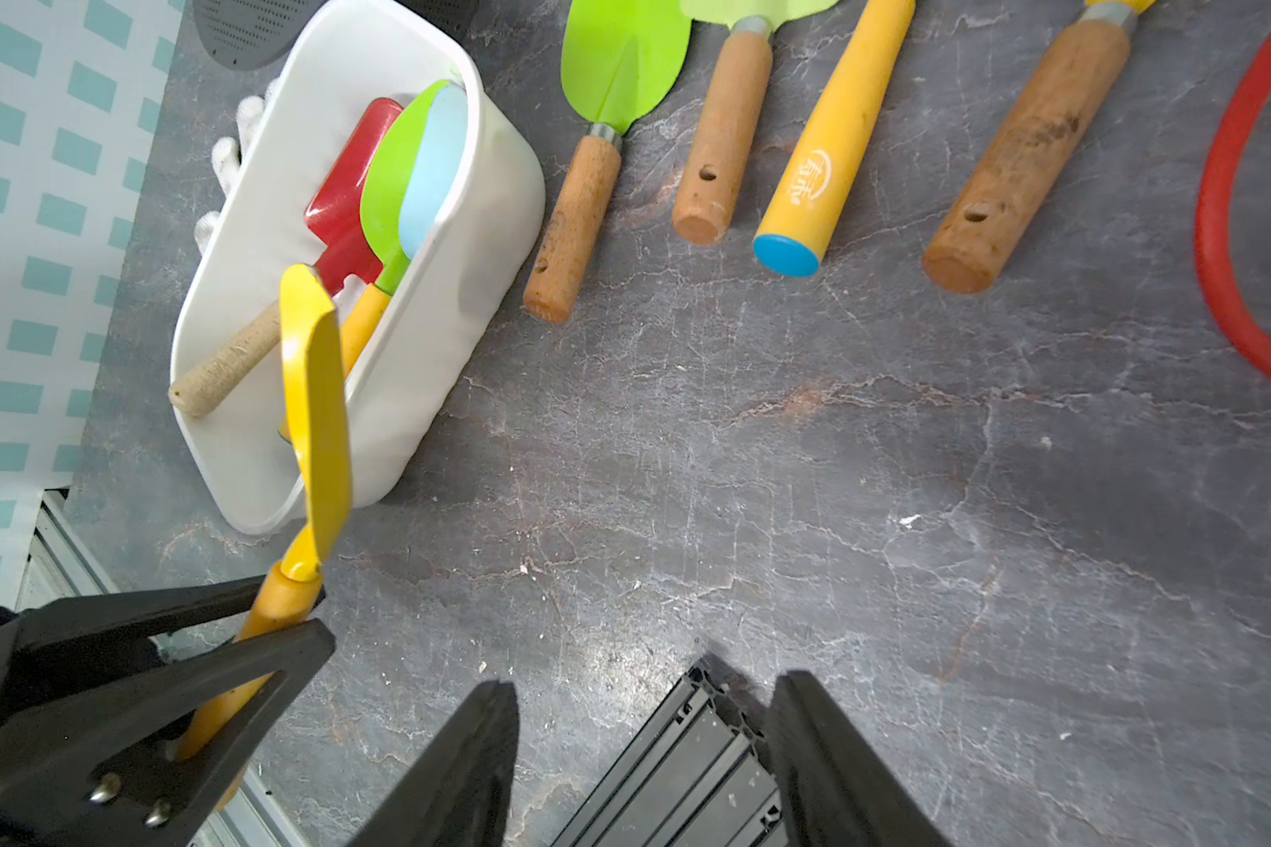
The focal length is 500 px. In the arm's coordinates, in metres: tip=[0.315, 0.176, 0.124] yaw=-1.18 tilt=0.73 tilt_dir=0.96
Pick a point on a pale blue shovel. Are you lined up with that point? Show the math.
Pale blue shovel: pixel (434, 169)
Going straight down, the gripper lands at: (772, 608)
Gap right in the image: about -0.173 m
Gap up in the image: about 0.207 m
Image right, in the arm's axes = (cos(yaw), sin(yaw)) = (cos(-1.18), sin(-1.18)) = (0.381, -0.925)
Image up, in the arm's axes = (-sin(yaw), cos(yaw)) = (0.925, 0.381)
Move = gap right * image right + gap up * image up = -0.173 * (0.381, -0.925) + 0.207 * (0.925, 0.381) = (0.126, 0.239) m
New position = tip + move = (0.315, 0.176) + (0.126, 0.239) = (0.441, 0.415) m
Distance to move = sqrt(0.126^2 + 0.239^2) = 0.270 m
Lined up (within 0.02 m)? 0.270 >= 0.02, so no
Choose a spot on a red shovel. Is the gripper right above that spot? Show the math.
Red shovel: pixel (342, 203)
Going straight down, the gripper lands at: (772, 608)
Gap right in the image: about -0.248 m
Gap up in the image: about 0.206 m
Image right, in the arm's axes = (cos(yaw), sin(yaw)) = (cos(-1.18), sin(-1.18)) = (0.381, -0.925)
Image up, in the arm's axes = (-sin(yaw), cos(yaw)) = (0.925, 0.381)
Move = gap right * image right + gap up * image up = -0.248 * (0.381, -0.925) + 0.206 * (0.925, 0.381) = (0.096, 0.308) m
New position = tip + move = (0.315, 0.176) + (0.096, 0.308) = (0.411, 0.484) m
Distance to move = sqrt(0.096^2 + 0.308^2) = 0.323 m
Lined up (within 0.02 m)? 0.323 >= 0.02, so no
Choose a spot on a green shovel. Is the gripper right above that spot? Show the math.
Green shovel: pixel (388, 194)
Going straight down, the gripper lands at: (772, 608)
Gap right in the image: about -0.217 m
Gap up in the image: about 0.207 m
Image right, in the arm's axes = (cos(yaw), sin(yaw)) = (cos(-1.18), sin(-1.18)) = (0.381, -0.925)
Image up, in the arm's axes = (-sin(yaw), cos(yaw)) = (0.925, 0.381)
Move = gap right * image right + gap up * image up = -0.217 * (0.381, -0.925) + 0.207 * (0.925, 0.381) = (0.109, 0.280) m
New position = tip + move = (0.315, 0.176) + (0.109, 0.280) = (0.424, 0.456) m
Distance to move = sqrt(0.109^2 + 0.280^2) = 0.300 m
Lined up (within 0.02 m)? 0.300 >= 0.02, so no
